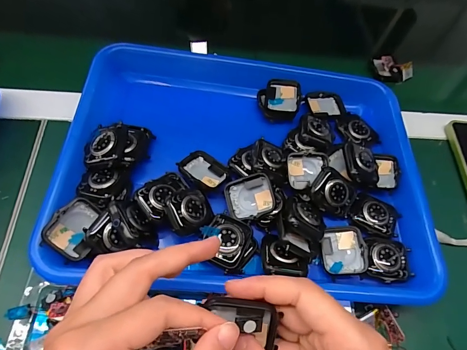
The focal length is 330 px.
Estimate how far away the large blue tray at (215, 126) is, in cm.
32.4
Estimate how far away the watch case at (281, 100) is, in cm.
35.2
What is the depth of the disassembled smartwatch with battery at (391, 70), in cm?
43.0
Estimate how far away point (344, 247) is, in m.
0.278
